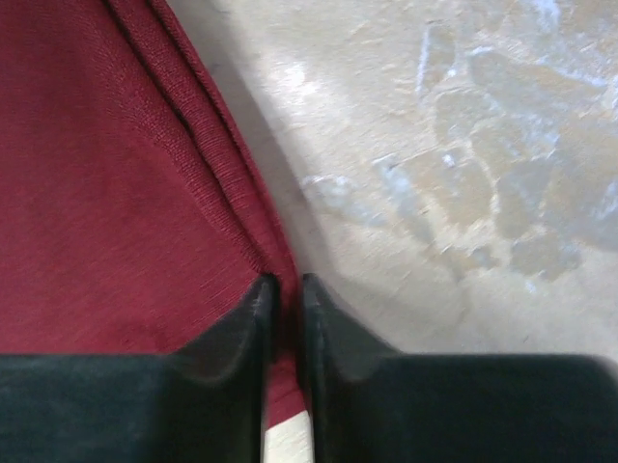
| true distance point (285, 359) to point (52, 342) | 4 inches. |
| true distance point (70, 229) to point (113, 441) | 6 inches. |
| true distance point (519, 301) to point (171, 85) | 5 inches. |
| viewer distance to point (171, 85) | 6 inches. |
